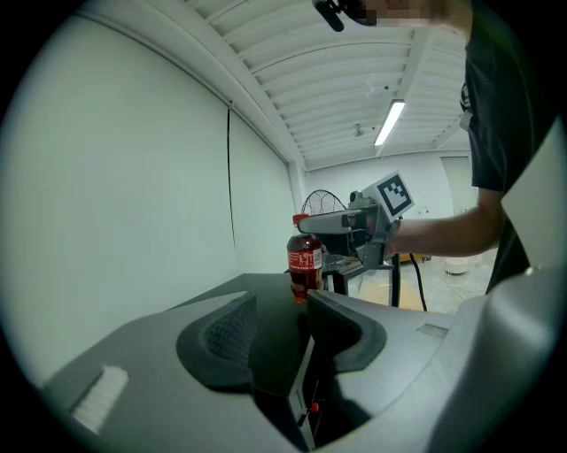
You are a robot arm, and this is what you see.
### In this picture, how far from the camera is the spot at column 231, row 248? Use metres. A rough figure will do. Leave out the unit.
0.96

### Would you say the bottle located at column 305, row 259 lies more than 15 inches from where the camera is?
No.

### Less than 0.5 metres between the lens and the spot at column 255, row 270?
No.

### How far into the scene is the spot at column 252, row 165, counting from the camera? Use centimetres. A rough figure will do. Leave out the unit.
142

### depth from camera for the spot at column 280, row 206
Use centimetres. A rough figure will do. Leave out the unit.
201

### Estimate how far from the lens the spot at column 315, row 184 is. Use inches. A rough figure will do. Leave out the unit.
131

